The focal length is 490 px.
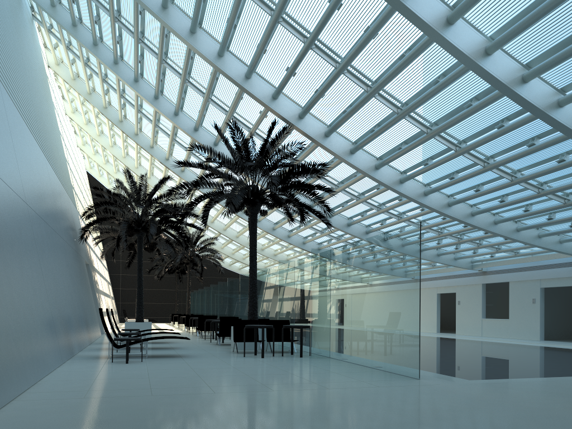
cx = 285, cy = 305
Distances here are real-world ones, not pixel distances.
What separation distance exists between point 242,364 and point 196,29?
9.80 metres

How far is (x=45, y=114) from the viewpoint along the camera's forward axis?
17.4 m

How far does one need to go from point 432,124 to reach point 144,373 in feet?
31.5

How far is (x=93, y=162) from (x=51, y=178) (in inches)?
1033

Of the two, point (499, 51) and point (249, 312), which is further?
point (249, 312)

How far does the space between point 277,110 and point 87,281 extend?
1043cm

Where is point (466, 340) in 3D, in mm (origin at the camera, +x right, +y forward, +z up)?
(7837, 21186, -1537)

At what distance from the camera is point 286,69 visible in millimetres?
13186

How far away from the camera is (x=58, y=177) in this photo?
56.4 ft

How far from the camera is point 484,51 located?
9.30 meters

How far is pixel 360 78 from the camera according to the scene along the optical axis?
12.0 meters

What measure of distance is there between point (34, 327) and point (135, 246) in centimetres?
1757

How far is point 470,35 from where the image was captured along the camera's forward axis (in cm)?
921

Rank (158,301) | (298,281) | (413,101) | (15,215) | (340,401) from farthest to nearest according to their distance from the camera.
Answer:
(158,301) > (298,281) > (413,101) > (15,215) > (340,401)

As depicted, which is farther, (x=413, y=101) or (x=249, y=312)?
(x=249, y=312)

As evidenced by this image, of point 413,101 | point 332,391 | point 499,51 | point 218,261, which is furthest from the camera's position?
point 218,261

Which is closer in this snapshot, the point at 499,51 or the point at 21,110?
the point at 499,51

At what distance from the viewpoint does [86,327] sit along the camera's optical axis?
1554 centimetres

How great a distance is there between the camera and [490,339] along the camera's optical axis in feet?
70.5

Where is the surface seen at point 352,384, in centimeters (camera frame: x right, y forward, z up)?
(103, 755, -122)

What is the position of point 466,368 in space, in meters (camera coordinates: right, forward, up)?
(3.78, 10.18, -1.33)

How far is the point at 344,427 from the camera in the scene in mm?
4701

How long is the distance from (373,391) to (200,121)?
15289mm
